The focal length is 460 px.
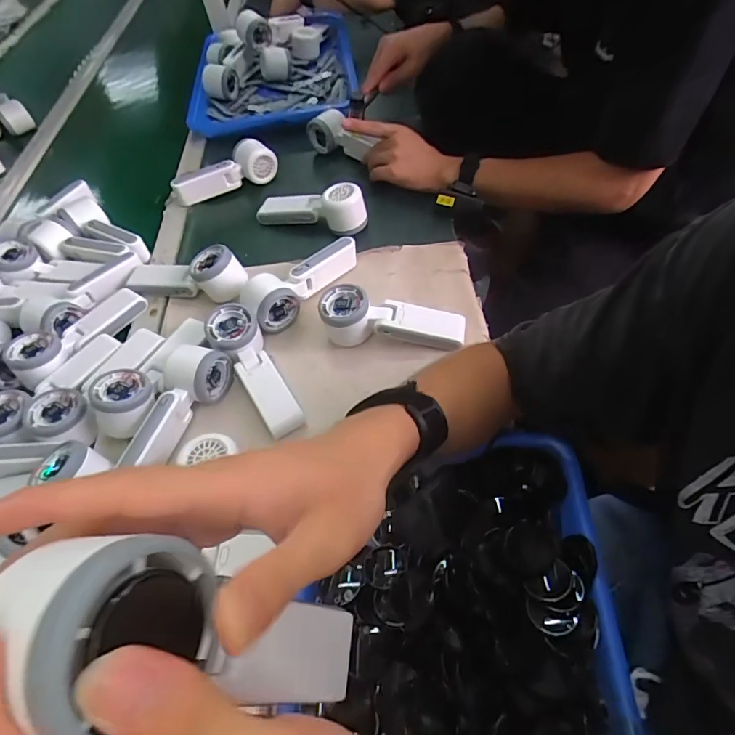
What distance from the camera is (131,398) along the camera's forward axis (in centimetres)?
47.5

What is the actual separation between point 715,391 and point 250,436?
0.410 m

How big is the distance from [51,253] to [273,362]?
403 mm

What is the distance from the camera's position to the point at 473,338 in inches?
21.56

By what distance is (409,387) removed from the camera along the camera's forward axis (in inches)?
12.02

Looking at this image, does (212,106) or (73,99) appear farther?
(73,99)

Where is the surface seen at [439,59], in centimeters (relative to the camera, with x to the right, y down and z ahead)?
(13.6, -58.7, 88.0)

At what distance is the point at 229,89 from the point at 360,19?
37.3 cm

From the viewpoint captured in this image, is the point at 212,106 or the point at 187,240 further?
the point at 212,106

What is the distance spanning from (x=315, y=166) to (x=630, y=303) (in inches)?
25.37

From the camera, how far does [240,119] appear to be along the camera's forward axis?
858mm

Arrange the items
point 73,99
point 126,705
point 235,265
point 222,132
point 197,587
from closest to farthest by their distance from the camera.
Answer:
point 126,705 → point 197,587 → point 235,265 → point 222,132 → point 73,99

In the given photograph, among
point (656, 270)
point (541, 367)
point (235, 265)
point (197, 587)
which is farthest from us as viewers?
point (235, 265)

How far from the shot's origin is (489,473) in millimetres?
422

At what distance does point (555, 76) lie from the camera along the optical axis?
1.131 m

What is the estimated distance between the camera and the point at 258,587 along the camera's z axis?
156mm

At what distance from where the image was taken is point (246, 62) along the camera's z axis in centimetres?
92.5

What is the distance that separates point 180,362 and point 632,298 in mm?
437

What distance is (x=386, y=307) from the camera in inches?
21.15

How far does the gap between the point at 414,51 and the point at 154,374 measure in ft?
2.297

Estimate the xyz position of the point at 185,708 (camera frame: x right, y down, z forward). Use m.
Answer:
(-0.050, 0.093, 0.126)

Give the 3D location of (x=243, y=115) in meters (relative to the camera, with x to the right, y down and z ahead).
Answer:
(-0.232, -0.474, 0.866)

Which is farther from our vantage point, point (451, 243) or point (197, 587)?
point (451, 243)
